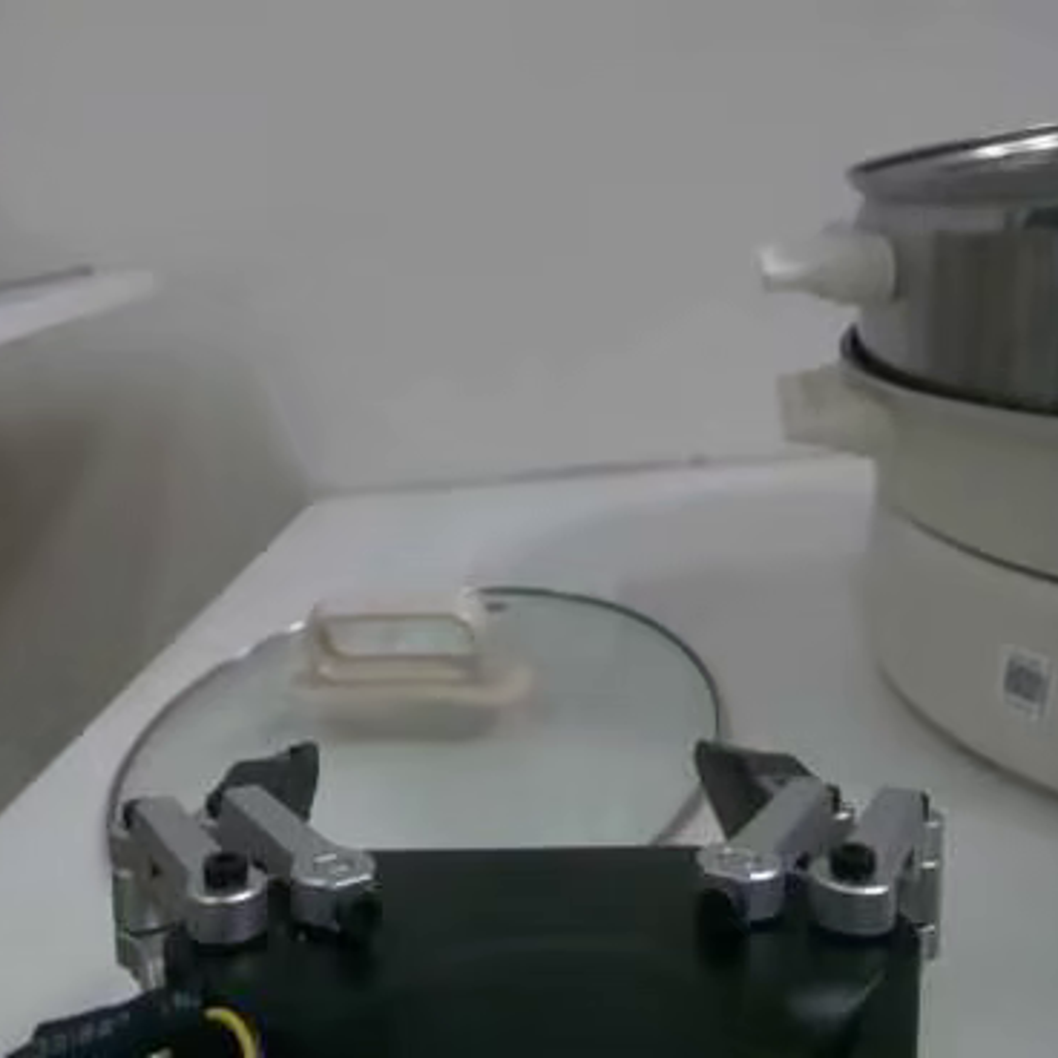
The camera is 9.9in above the table.
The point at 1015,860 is 0.0in above the table.
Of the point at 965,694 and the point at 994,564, the point at 965,694 is lower.
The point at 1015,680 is 2.1in above the table.
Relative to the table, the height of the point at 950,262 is 7.6in.
